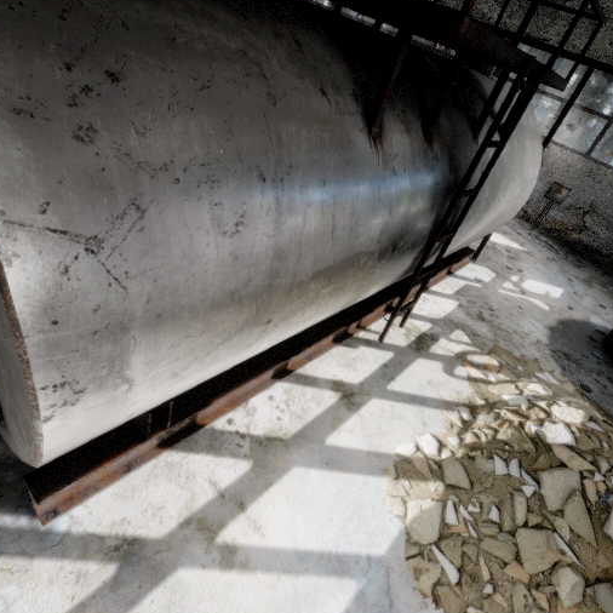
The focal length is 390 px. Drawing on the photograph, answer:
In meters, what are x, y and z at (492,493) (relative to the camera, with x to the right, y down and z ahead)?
(2.00, 2.00, 4.10)

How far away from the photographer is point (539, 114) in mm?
30944

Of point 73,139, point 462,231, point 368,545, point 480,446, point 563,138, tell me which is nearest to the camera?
point 73,139

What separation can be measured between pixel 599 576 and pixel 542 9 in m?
15.0

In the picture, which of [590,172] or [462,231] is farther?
[590,172]

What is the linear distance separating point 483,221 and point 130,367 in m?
5.84

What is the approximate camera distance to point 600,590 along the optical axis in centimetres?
360

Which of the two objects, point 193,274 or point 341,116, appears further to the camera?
point 341,116

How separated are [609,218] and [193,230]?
14589mm

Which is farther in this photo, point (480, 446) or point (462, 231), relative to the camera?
point (462, 231)

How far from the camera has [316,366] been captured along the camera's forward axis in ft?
17.2

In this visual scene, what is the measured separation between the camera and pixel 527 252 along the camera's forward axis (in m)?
11.1

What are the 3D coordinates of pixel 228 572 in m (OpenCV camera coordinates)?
(-0.61, 2.13, 3.26)

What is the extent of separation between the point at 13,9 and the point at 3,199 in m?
0.77

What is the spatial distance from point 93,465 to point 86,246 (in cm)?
226

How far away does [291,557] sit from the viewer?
3.45 m

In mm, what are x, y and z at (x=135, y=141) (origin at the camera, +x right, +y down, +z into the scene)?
(-789, -771, 1833)

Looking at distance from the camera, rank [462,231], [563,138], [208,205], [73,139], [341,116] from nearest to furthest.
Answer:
1. [73,139]
2. [208,205]
3. [341,116]
4. [462,231]
5. [563,138]

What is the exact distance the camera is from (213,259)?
7.48 ft

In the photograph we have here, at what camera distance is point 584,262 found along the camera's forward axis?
11852 millimetres

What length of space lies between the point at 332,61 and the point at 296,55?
1.41 ft

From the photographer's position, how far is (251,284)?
2.60 m

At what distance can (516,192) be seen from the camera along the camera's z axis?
6794mm
